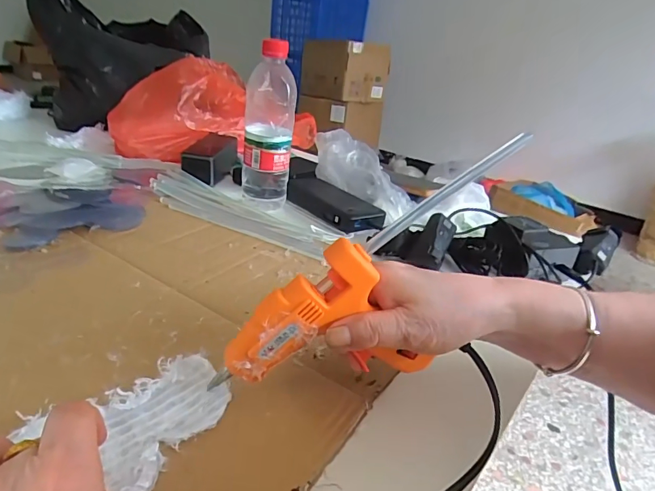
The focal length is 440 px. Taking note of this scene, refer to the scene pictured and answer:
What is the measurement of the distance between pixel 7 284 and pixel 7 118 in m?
0.73

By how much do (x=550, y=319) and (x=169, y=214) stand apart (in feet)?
1.47

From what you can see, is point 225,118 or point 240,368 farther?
point 225,118

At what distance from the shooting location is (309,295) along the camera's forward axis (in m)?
0.27

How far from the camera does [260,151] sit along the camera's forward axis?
1.907 feet

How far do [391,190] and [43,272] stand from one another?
43.5cm

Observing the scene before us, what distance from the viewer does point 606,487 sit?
4.120 ft

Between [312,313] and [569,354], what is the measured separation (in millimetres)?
179

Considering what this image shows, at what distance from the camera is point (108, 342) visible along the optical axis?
332mm

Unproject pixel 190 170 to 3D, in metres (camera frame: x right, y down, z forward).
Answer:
(-0.212, -0.116, 0.669)

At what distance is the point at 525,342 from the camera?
31.5 cm

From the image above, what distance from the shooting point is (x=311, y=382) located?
32.6cm

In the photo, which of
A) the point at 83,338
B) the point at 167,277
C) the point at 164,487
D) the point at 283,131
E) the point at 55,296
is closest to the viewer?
the point at 164,487

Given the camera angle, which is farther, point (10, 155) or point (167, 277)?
point (10, 155)

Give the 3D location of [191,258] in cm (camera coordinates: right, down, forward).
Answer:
(-14.7, 1.4, 47.0)

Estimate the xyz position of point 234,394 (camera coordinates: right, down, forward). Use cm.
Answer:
(-6.4, 10.1, 29.8)

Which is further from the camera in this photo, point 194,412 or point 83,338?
point 83,338

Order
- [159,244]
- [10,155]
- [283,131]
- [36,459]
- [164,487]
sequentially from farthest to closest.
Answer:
[10,155] → [283,131] → [159,244] → [164,487] → [36,459]

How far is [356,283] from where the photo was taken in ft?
0.90

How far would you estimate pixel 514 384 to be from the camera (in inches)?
14.30

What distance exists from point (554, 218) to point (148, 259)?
8.566 ft

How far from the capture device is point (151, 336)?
1.134 ft

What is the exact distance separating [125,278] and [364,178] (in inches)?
14.44
